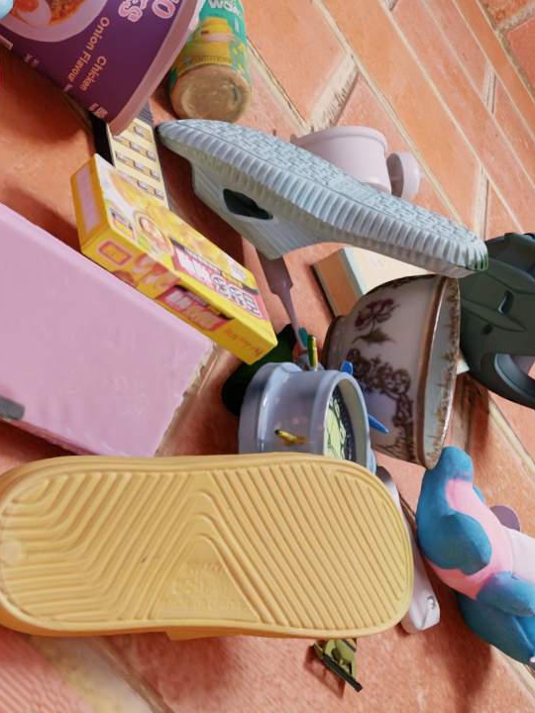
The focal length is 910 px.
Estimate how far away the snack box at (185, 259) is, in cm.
57.0
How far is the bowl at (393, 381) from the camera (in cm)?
73.8
